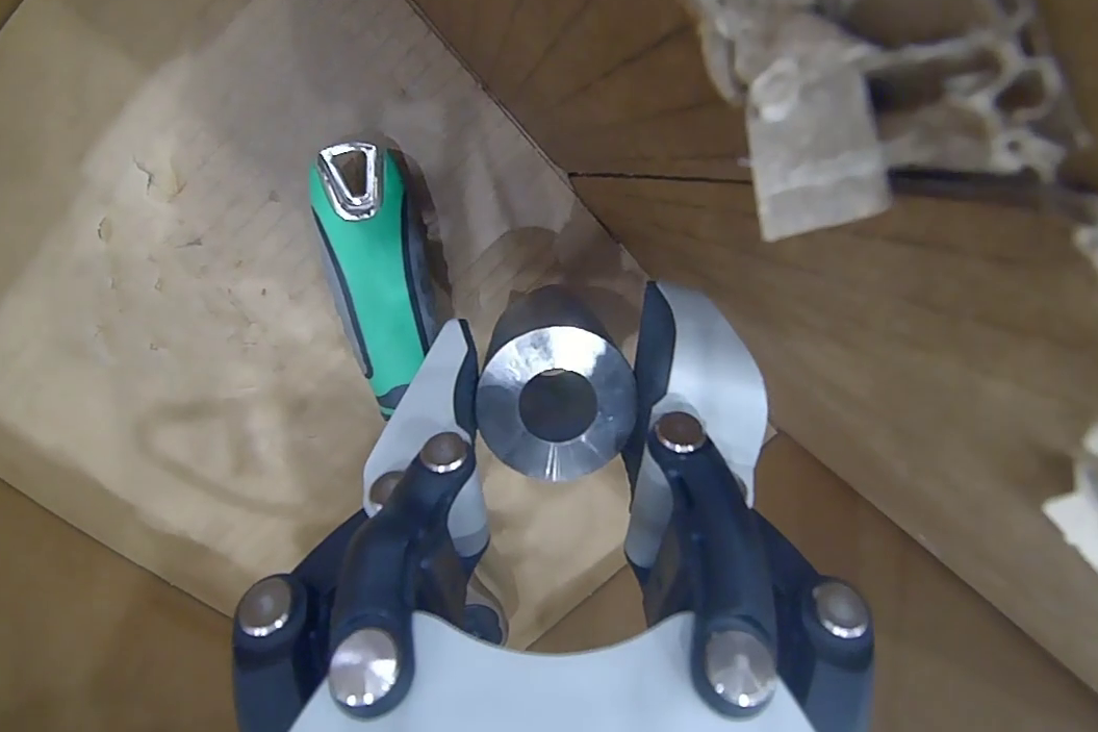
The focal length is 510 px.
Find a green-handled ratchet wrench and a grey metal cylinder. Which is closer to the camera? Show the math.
Green-handled ratchet wrench: pixel (372, 230), depth ≈ 13.9 cm
Grey metal cylinder: pixel (557, 402), depth ≈ 10.6 cm
Compare the depths: 10.6 < 13.9
Answer: grey metal cylinder
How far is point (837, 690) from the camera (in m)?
0.06
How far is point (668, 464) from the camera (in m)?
0.08
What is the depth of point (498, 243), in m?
0.17
